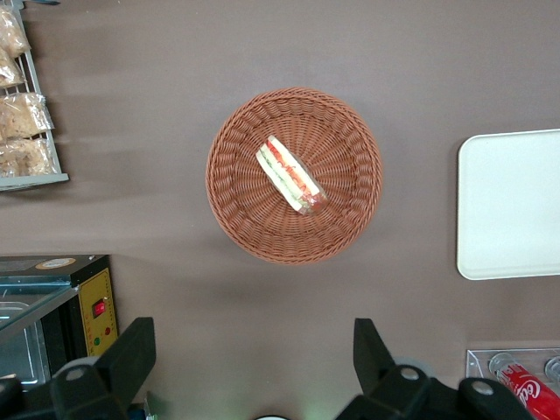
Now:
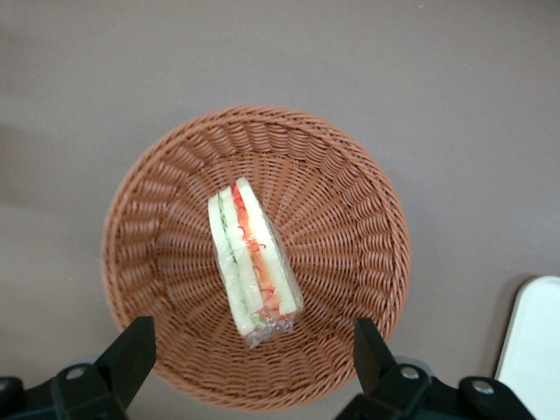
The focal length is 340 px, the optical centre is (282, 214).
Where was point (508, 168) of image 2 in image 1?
[432, 75]
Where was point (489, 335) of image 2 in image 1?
[448, 184]
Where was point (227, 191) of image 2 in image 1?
[264, 146]
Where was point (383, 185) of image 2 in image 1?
[351, 113]
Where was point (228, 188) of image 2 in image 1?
[264, 144]
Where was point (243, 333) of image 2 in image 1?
[297, 209]
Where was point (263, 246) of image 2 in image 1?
[294, 167]
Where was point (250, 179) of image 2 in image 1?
[275, 135]
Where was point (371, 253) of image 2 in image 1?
[358, 155]
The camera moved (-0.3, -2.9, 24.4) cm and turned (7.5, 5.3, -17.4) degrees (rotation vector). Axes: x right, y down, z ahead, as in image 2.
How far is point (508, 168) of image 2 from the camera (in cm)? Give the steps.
Match in image 1: (432, 75)
Lens distortion: small
With the camera's turn undone = (432, 75) rotated by (-7.5, -5.3, 17.4) degrees = (417, 170)
Parallax in x = 417 - 508 = -91 px
Pixels from centre = 417 - 282 = 135 px
Depth = (focal length × move right - pixels from centre × move ahead) / parallax = (340 × (-0.3) - 135 × 24.4) / (-91) = (-102 - 3294) / (-91) = -3396 / (-91) = 37.3 cm
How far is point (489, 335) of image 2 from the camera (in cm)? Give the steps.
Match in image 1: (448, 184)
Lens distortion: small
With the camera's turn undone = (448, 184) rotated by (-7.5, -5.3, 17.4) degrees = (407, 273)
Parallax in x = 407 - 489 = -82 px
Pixels from centre = 407 - 282 = 125 px
Depth = (focal length × move right - pixels from centre × move ahead) / parallax = (340 × (-0.3) - 125 × 24.4) / (-82) = (-102 - 3050) / (-82) = -3152 / (-82) = 38.4 cm
